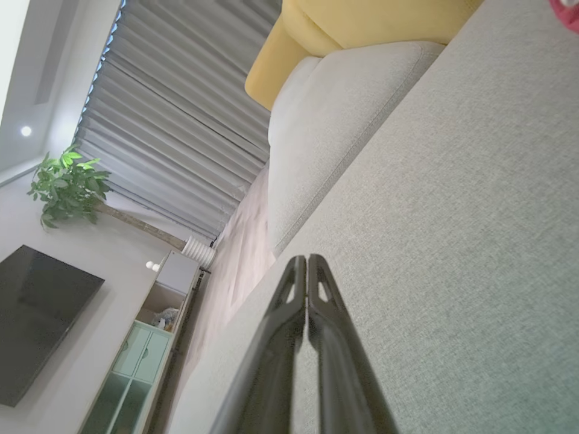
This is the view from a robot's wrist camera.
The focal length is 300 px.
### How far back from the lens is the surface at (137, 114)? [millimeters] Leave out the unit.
3588

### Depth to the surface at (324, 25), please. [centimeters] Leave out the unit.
131.2

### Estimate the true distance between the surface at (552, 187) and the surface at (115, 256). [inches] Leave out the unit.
140.2

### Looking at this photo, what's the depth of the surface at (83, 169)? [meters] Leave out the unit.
3.182

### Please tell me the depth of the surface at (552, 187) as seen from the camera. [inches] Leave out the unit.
6.1

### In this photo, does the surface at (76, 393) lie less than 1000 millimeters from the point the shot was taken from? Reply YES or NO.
NO

